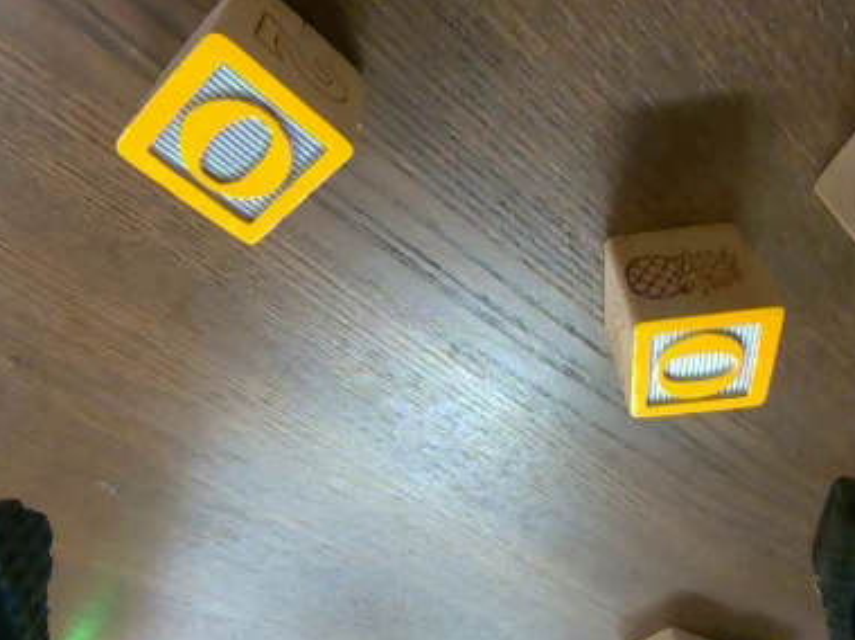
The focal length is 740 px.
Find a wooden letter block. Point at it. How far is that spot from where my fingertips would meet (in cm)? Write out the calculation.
Where the fingertips would meet: pixel (400, 537), depth ≈ 9.5 cm
Wooden letter block: pixel (691, 291), depth ≈ 15.2 cm
Forward = object depth - fingertip depth = 15.2 - 9.5 = 5.7 cm
Right of the fingertips ≈ 6.0 cm
Down from the fingertips ≈ -3.1 cm
Straight-line distance = √(forward² + right² + down²) = √(5.7² + 6.0² + (-3.1)²) = 8.8 cm
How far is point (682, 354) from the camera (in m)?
0.153
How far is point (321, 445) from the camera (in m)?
0.222
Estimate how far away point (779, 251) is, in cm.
17.4
